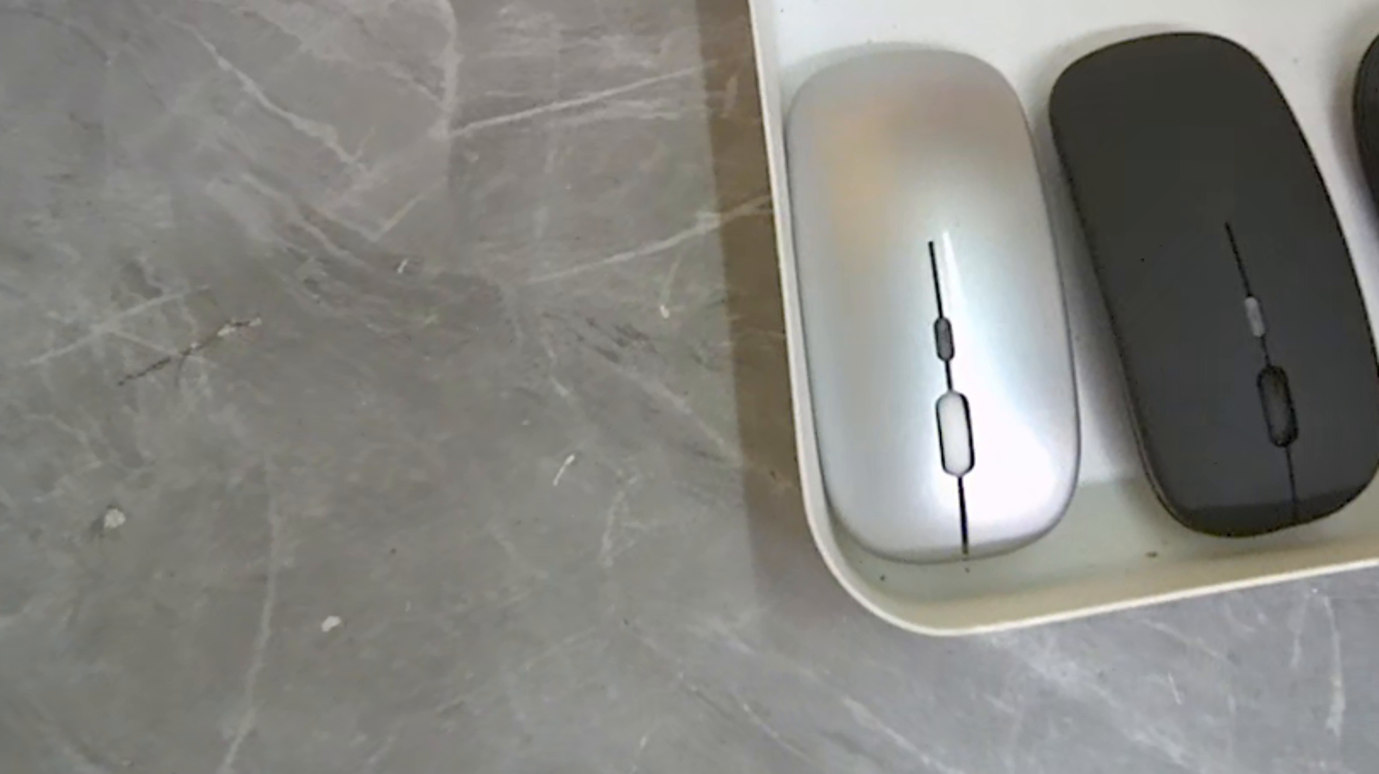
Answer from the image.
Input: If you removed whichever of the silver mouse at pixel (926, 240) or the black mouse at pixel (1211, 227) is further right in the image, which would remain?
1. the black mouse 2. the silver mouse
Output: 2.
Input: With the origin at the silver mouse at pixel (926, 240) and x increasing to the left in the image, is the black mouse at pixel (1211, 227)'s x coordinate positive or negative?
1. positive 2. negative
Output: 2.
